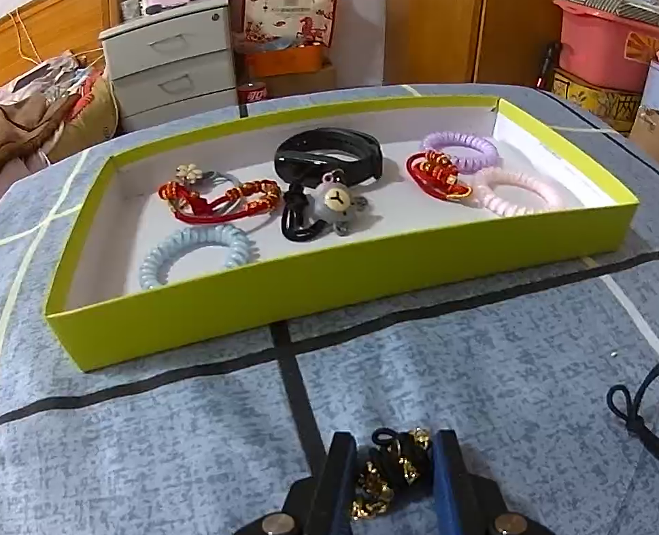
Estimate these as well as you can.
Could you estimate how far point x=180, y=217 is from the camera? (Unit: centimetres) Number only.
19.8
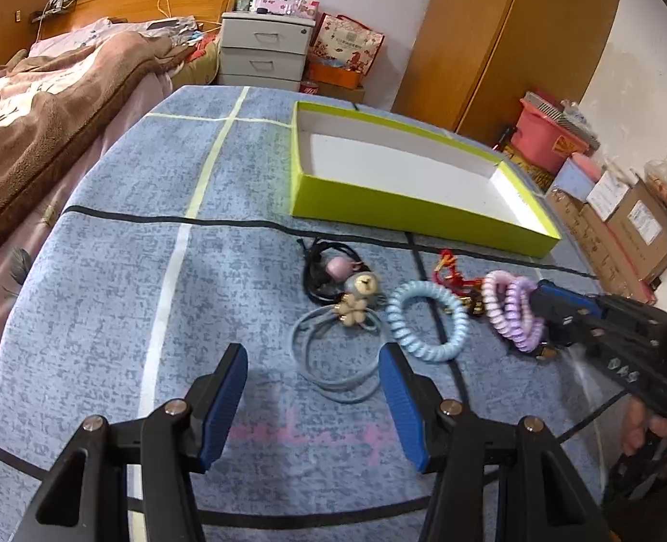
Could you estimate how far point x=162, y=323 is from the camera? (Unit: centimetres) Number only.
12.4
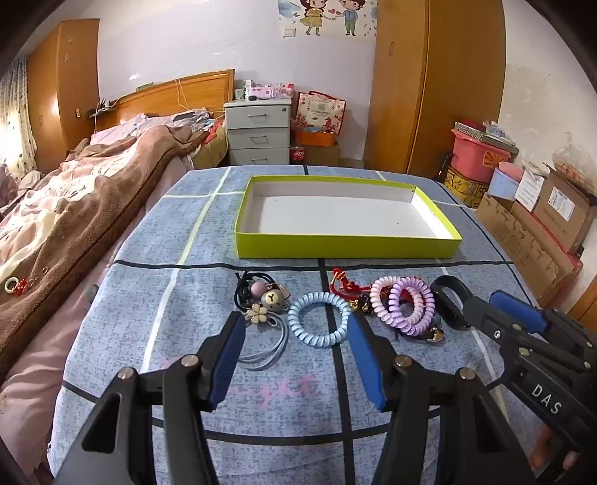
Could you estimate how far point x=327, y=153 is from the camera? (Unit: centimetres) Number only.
156.0
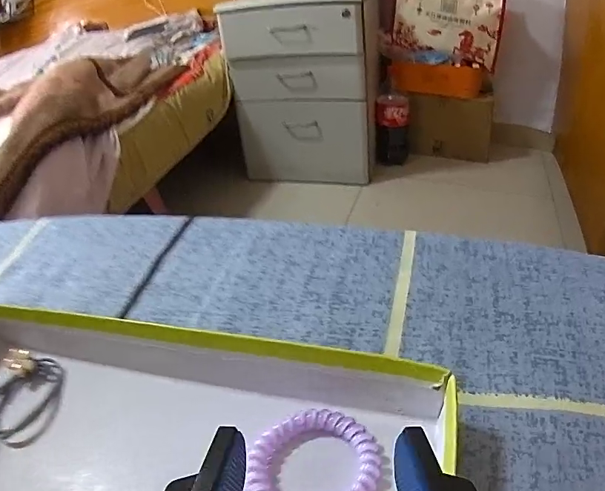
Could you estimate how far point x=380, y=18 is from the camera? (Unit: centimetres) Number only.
134.1
